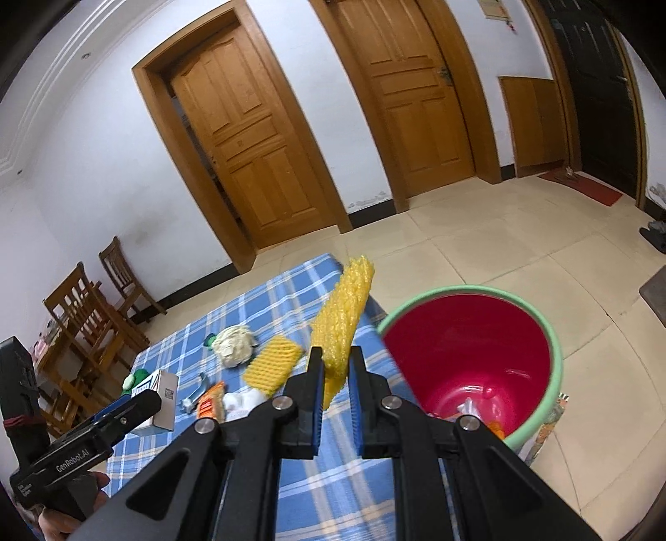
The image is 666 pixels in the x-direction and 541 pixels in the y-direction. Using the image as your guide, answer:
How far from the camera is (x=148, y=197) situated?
4.992ft

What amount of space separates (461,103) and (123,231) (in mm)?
3048

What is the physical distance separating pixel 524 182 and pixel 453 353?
200.0 cm

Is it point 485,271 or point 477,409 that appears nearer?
point 477,409

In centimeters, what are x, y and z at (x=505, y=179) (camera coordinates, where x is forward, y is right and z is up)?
(163.8, 143.3, 92.0)

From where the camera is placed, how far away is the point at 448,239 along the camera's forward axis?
1.331 m

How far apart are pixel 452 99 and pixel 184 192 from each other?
7.308 ft

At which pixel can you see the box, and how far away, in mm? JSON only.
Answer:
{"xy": [166, 404], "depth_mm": 147}

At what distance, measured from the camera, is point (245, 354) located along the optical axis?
33.2 cm

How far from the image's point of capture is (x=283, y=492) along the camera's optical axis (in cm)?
17.9

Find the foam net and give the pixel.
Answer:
(343, 320)

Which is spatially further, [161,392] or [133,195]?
[133,195]

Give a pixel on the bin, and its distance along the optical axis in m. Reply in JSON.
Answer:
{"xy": [470, 354], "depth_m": 0.387}

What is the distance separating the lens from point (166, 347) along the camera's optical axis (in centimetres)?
47.6

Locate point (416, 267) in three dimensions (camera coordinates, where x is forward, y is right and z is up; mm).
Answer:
(1258, 422, 110)

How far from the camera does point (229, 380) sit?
12.78 inches

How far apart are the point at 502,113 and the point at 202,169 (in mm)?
2383

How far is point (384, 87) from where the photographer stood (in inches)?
55.46

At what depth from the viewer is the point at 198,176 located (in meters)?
1.561

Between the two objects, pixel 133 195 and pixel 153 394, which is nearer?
pixel 153 394
